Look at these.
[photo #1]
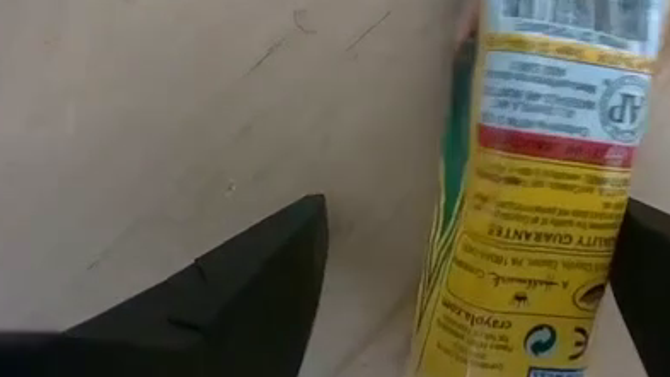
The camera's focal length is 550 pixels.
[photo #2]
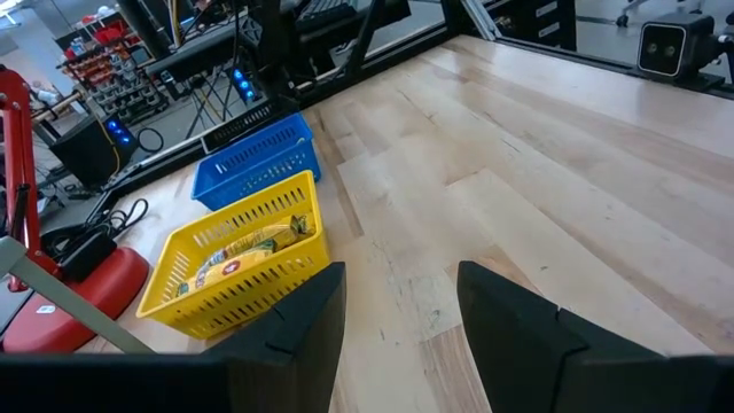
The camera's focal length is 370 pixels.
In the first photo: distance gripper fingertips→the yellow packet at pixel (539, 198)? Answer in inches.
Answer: 1.0 inches
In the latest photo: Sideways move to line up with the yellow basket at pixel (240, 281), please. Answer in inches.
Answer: left by 4.3 inches
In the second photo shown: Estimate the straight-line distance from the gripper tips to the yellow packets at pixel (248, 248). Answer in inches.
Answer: 9.4 inches
